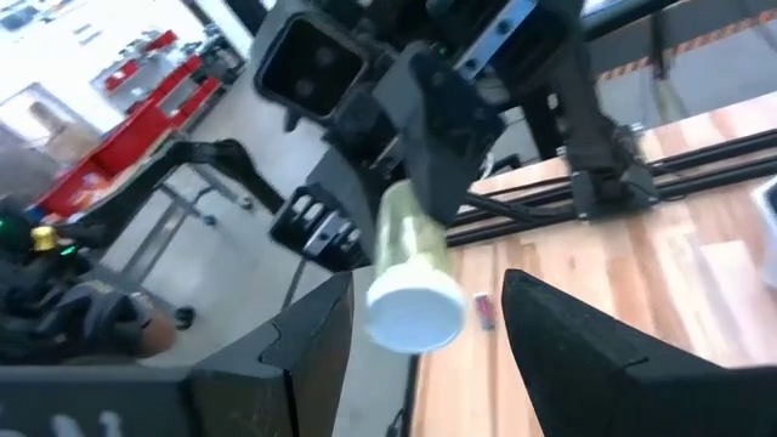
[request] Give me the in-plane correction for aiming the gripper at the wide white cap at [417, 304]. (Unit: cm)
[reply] Left 0.4 cm, then down 0.3 cm.
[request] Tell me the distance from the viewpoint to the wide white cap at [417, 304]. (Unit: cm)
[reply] 10.7 cm.
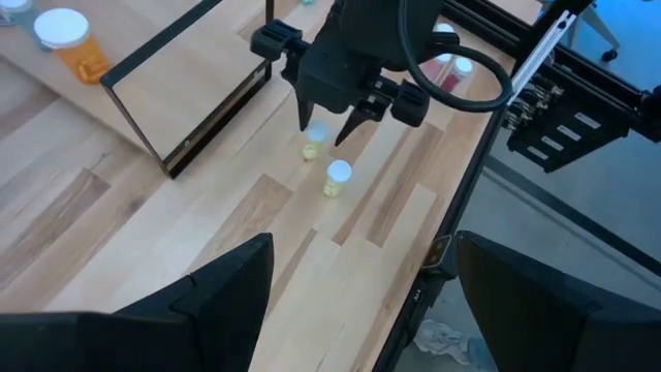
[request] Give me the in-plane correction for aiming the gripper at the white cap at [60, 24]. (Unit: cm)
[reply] Left 28.0 cm, then up 9.7 cm.
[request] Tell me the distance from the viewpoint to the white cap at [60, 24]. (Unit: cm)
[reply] 32.6 cm.
